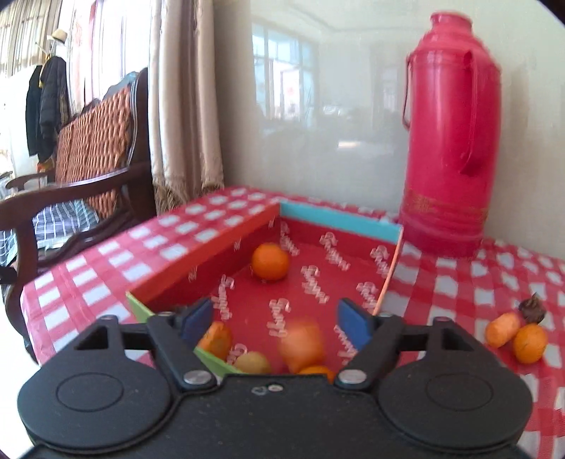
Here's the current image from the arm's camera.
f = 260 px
<question>Let me know whether the small orange seen at (269,260) exceeds 8 centimeters in width. Return a boolean.</question>
<answer>False</answer>
<question>Tell me how far it is between the red-and-white cloth seen at (471,292) and the small orange seen at (269,260). Answer in a sentence.</question>
<answer>The direct distance between the red-and-white cloth seen at (471,292) and the small orange seen at (269,260) works out to 24.3 centimeters.</answer>
<question>What's the camera's distance to the small orange seen at (269,260)? Answer in a sentence.</question>
<answer>In camera coordinates, the small orange seen at (269,260) has a depth of 27.1 centimeters.</answer>
